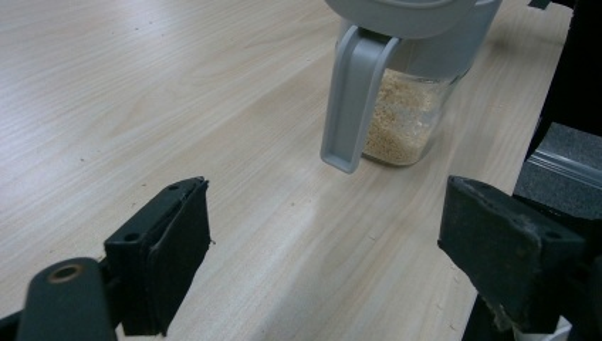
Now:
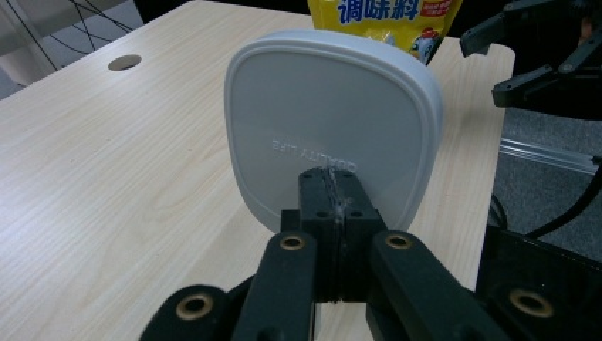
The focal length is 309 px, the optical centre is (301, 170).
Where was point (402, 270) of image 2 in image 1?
on the gripper
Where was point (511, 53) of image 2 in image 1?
[571, 11]
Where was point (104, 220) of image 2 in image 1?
[140, 78]
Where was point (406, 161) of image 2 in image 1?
out of view
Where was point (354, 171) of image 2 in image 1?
out of view
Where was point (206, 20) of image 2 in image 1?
out of view
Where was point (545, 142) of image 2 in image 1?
[574, 157]
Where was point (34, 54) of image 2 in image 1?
out of view
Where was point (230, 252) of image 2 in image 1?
[264, 117]
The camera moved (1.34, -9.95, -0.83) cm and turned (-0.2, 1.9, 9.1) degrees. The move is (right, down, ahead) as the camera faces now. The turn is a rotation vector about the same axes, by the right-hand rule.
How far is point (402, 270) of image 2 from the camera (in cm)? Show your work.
In image 1: it moves with the camera, so can't triangulate
Depth by eye ≈ 6.2 cm
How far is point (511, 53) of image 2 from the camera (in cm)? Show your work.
In image 1: (571, 11)
Lens distortion: small
Corrected for the turn = (571, 11) rotated by (0.2, -1.9, -9.1) degrees = (526, -25)
Shift in y = -25 - 53 = -78 px
Pixels from centre = -25 - 170 = -195 px
Depth = (focal length × move down - pixels from centre × move ahead) / shift = (309 × (-9.95) - (-195) × (-0.83)) / (-78) = (-3074.55 - 161.85) / (-78) = -3236.4 / (-78) = 41.5 cm
